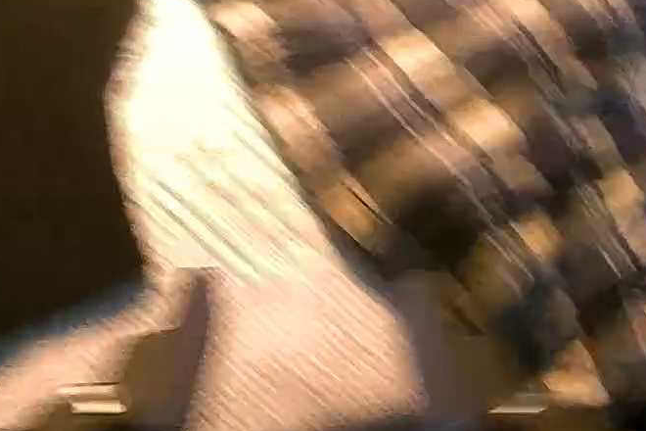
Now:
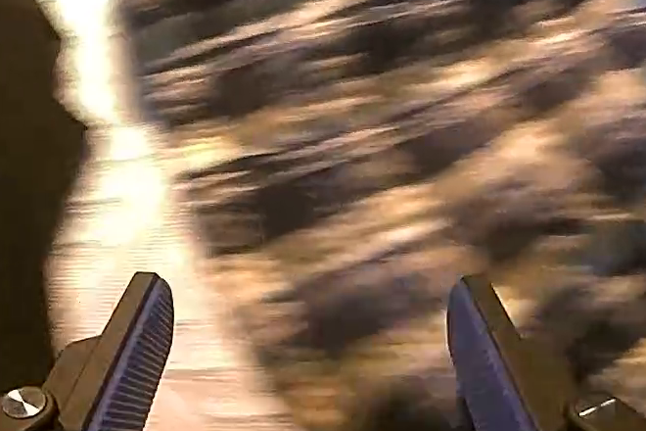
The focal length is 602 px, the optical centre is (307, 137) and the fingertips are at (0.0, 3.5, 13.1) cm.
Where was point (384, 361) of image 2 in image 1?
[398, 173]
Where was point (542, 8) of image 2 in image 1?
out of view
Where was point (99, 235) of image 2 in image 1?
[146, 74]
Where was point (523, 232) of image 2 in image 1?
[510, 81]
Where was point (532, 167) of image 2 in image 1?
[517, 33]
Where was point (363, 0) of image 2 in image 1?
out of view
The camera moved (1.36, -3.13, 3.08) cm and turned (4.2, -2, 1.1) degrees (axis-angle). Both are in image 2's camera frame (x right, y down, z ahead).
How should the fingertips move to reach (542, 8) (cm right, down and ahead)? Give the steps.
Same point in image 1: out of view, so can't triangulate
Depth by eye ≈ 22.3 cm
Right of the camera ≈ 9.4 cm
Down from the camera ≈ -5.1 cm
Offset = (right, down, depth) - fingertips = (9.4, -5.1, 22.3) - (0.0, 3.5, 13.1) = (9.4, -8.6, 9.2) cm
Would the fingertips close on that exact spot? no
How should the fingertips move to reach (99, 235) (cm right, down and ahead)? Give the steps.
Same point in image 1: (146, 74)
Lens distortion: small
With the camera's turn undone = (146, 74) rotated by (-4.2, 2, -1.1) degrees = (168, 122)
Disparity in y = 122 - 235 = -113 px
Pixels from centre = 122 - 137 = -15 px
Depth = (focal length × move down - pixels from centre × move ahead) / disparity = (602 × (-3.13) - (-15) × 3.08) / (-113) = (-1884.26 - (-46.2)) / (-113) = -1838.06 / (-113) = 16.3 cm
Right of the camera ≈ -5.9 cm
Down from the camera ≈ 2.8 cm
Offset = (right, down, depth) - fingertips = (-5.9, 2.8, 16.3) - (0.0, 3.5, 13.1) = (-5.9, -0.7, 3.2) cm
Would the fingertips close on that exact spot? no
